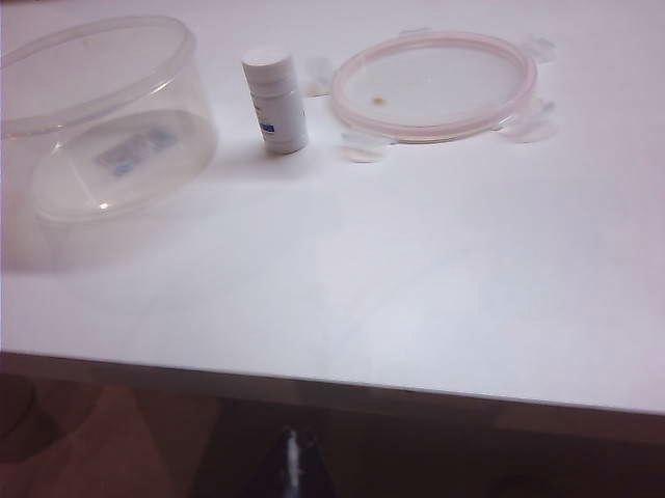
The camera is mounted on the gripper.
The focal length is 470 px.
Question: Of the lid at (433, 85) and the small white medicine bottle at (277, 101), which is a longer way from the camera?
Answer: the lid

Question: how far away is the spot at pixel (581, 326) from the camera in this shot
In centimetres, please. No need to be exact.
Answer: I'd estimate 20 centimetres.

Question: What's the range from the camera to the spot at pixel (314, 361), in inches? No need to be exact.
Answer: Approximately 8 inches.

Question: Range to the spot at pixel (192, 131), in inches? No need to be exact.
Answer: It's 13 inches away.

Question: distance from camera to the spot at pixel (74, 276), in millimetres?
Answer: Close to 270 millimetres.

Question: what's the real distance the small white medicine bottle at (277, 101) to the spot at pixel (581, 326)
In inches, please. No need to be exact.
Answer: About 9 inches, straight-line.

